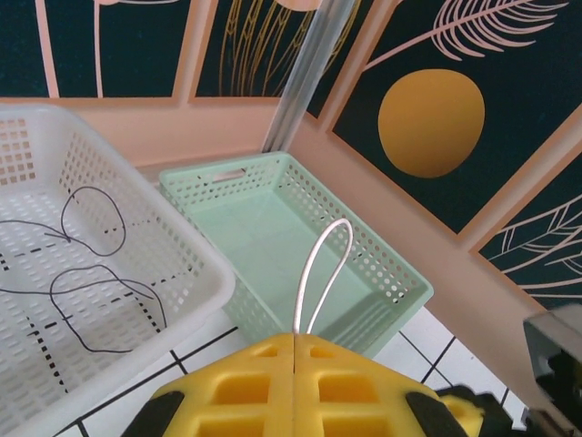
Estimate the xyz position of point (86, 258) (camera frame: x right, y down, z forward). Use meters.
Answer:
(-0.239, 0.044, 0.421)

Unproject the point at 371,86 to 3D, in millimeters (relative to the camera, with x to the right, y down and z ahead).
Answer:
(148, -242, 644)

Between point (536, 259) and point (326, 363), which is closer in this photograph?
point (326, 363)

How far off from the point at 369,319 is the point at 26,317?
0.421 meters

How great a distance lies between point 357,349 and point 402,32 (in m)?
0.499

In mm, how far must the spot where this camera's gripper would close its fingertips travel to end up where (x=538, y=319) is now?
125

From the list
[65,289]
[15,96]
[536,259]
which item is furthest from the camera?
[536,259]

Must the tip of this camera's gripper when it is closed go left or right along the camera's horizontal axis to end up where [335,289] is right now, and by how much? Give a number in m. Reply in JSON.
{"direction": "right", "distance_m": 0.069}

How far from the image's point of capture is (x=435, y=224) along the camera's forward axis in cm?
62.6

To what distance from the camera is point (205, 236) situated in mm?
419

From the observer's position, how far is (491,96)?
0.523 metres

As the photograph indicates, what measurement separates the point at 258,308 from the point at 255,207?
0.862ft

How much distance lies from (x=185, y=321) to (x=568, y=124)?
1.748ft

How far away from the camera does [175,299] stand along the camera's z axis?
40.2 cm

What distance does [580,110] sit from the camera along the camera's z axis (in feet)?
1.511

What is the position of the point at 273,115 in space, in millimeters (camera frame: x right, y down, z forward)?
(-34, -222, 760)

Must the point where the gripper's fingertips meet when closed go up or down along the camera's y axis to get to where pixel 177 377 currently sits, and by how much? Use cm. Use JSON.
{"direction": "down", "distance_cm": 12.8}

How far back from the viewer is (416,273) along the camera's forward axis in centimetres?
52.6

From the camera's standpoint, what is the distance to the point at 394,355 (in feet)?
1.657

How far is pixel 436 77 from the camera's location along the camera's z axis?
568 millimetres

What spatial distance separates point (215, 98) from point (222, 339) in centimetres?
40.8

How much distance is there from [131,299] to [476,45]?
58.2 centimetres

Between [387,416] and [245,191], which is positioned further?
[245,191]

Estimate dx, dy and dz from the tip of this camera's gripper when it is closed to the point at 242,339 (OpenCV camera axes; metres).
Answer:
(-0.058, 0.108, 0.337)

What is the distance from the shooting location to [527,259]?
541 millimetres

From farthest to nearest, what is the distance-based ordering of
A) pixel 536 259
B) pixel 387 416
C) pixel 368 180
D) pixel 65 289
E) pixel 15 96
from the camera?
pixel 368 180 > pixel 536 259 > pixel 15 96 > pixel 65 289 > pixel 387 416

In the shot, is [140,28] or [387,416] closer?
[387,416]
